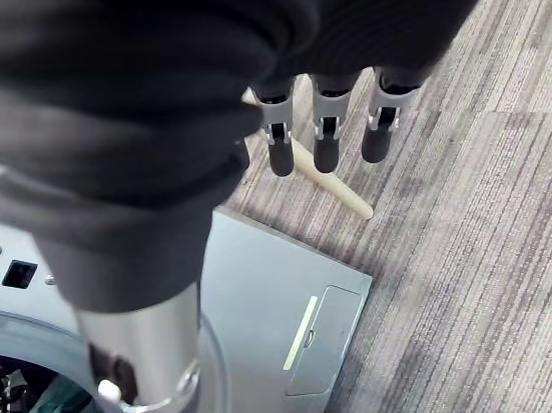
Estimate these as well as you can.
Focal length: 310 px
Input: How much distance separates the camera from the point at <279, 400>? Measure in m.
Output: 0.345
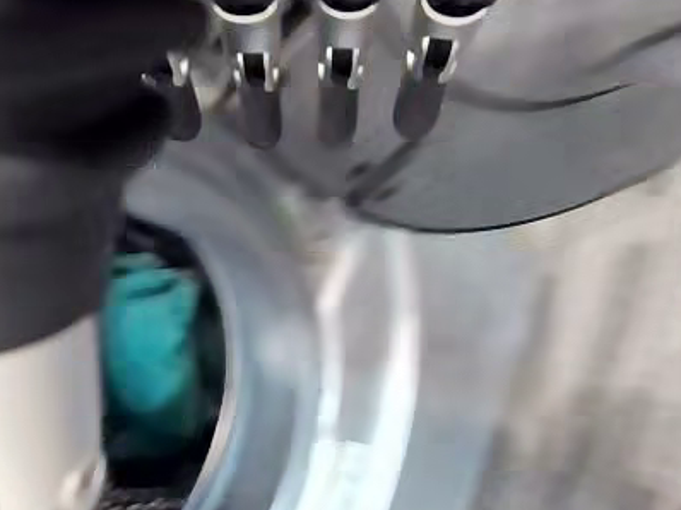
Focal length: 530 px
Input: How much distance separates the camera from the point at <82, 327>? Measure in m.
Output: 0.071
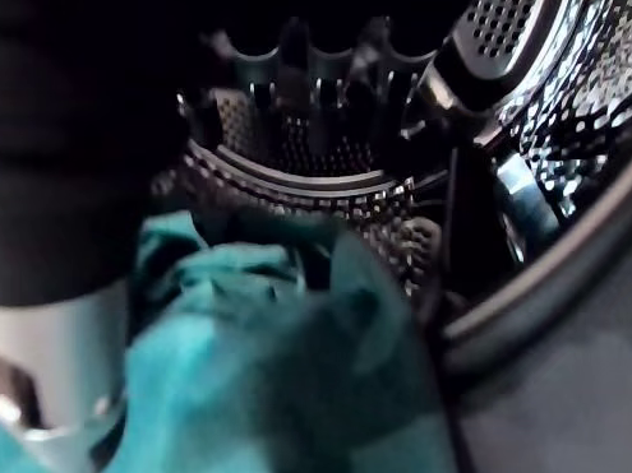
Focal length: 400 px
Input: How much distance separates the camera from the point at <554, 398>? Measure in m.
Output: 0.090
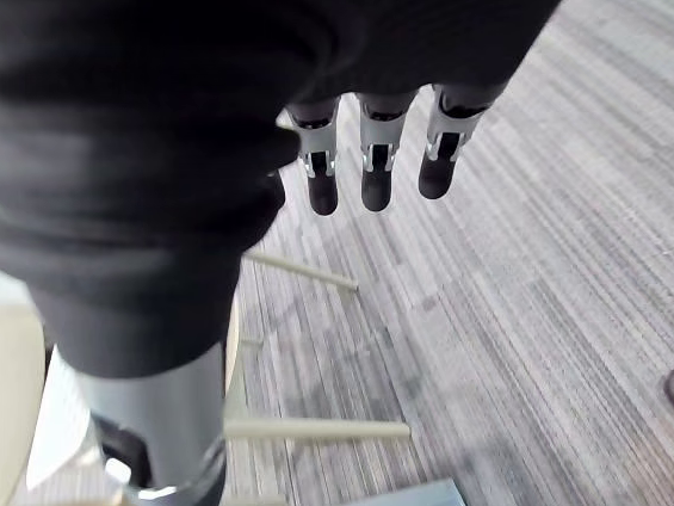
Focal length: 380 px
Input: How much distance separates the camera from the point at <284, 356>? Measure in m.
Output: 1.057
